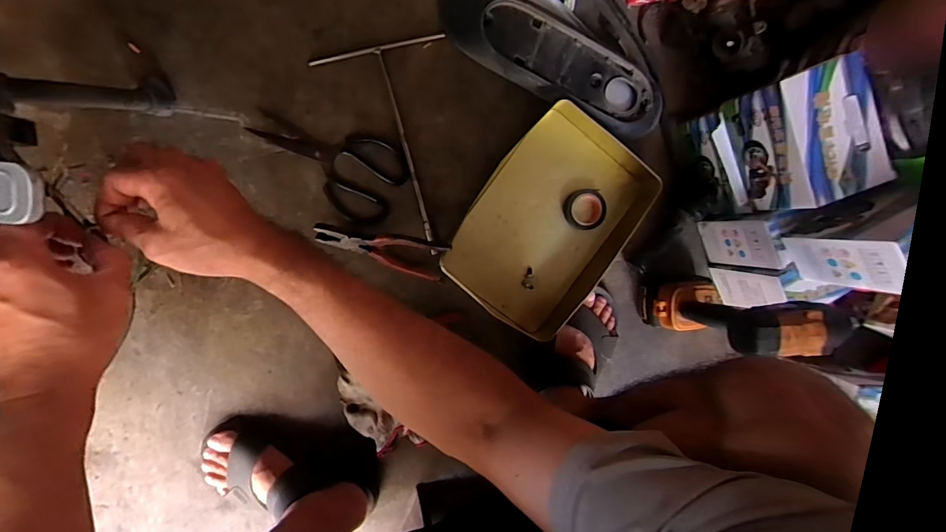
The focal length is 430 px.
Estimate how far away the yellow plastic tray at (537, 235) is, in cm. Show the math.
Edges: (617, 139), (481, 307)
True size across the line of sight ≈ 32.4 cm
Size in pixels = √((617 - 481)² + (307 - 139)²) = 216 px
Distance = focal length × true size / size in pixels = 430 × 32.4 / 216 = 64.5 cm
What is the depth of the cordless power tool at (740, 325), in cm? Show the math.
Edges: (640, 296), (851, 335)
True size across the line of sight ≈ 29.7 cm
Size in pixels = √((851 - 640)² + (335 - 296)²) = 215 px
Distance = focal length × true size / size in pixels = 430 × 29.7 / 215 = 59.4 cm
